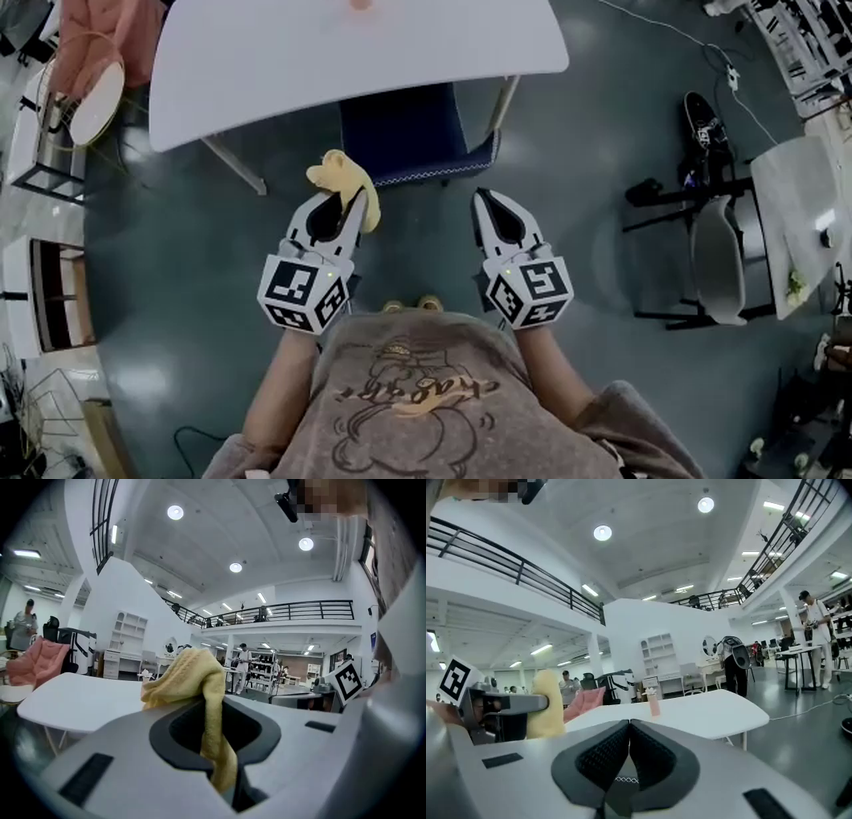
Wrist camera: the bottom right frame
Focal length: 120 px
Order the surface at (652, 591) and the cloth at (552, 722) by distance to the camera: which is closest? The cloth at (552, 722).
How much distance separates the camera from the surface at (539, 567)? 2.10 m.
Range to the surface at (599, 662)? 3.48 m.
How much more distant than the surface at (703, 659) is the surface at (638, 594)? 4.58 m.
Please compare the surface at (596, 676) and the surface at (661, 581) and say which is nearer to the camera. The surface at (596, 676).
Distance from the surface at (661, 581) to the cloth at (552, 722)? 8.48 m.
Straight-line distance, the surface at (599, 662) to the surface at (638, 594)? 6.33 m.
